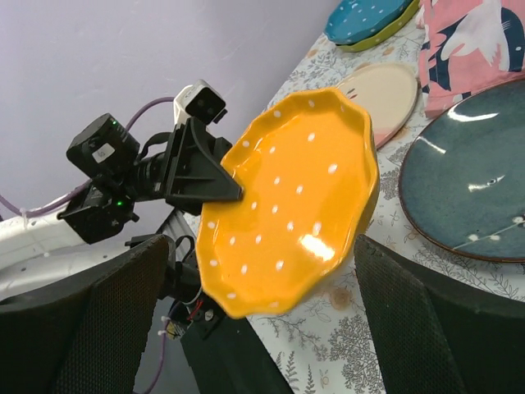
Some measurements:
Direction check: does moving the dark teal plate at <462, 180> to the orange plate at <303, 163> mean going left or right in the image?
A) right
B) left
B
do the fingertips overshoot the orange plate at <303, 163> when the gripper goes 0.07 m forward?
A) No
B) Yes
A
